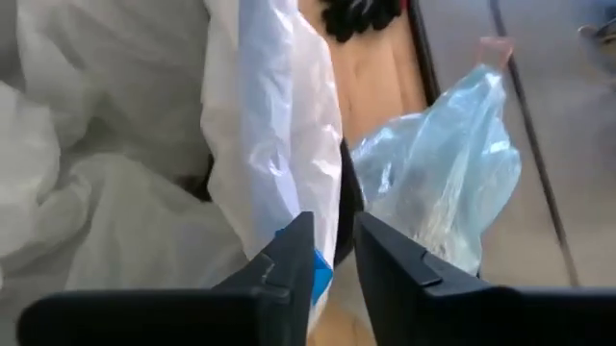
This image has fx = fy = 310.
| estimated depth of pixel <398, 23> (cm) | 59 |
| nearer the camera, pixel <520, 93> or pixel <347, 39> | pixel <347, 39> |
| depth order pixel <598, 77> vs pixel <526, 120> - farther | pixel <598, 77> |
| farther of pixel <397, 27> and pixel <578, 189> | pixel <578, 189> |
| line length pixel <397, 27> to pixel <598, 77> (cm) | 257 |
